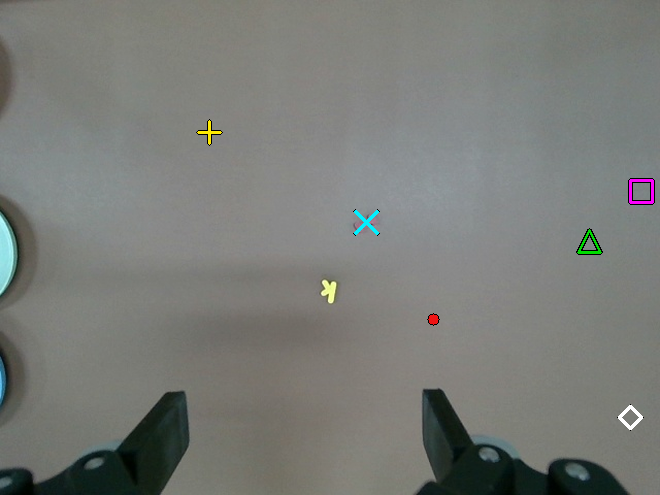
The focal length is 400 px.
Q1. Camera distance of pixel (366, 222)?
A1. About 59.8 centimeters.

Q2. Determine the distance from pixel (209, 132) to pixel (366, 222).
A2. The distance is about 27.3 centimeters.

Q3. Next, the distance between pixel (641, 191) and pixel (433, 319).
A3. Estimated: 35.2 centimeters.

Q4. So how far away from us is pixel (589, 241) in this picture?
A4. About 58.2 centimeters from the camera.

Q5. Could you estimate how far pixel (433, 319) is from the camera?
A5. Its depth is about 60.6 centimeters.

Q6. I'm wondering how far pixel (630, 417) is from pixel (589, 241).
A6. My estimate is 27.6 centimeters.

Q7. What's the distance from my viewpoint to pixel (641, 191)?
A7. Maybe 57.1 centimeters.

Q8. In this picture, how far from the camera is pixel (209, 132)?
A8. 60.3 centimeters from the camera.

